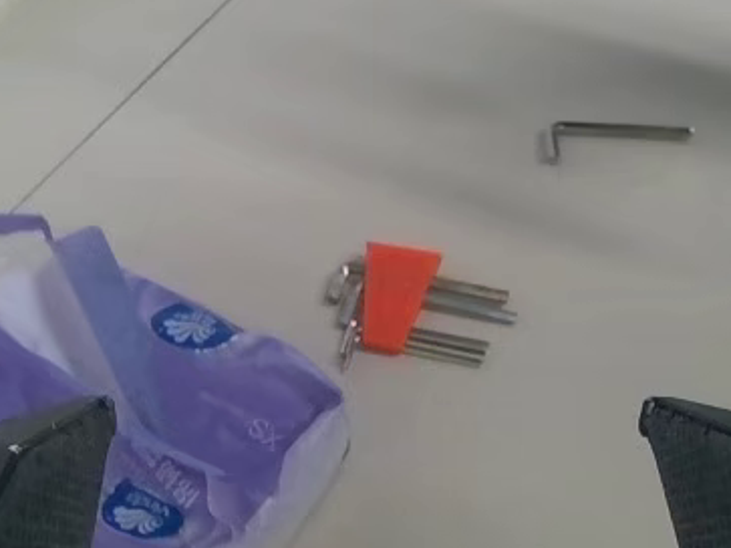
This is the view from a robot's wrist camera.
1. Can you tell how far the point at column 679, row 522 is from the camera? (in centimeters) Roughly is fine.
~10 centimeters
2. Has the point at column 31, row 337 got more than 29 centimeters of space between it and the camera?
No
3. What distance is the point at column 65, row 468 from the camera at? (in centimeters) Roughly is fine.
~8 centimeters
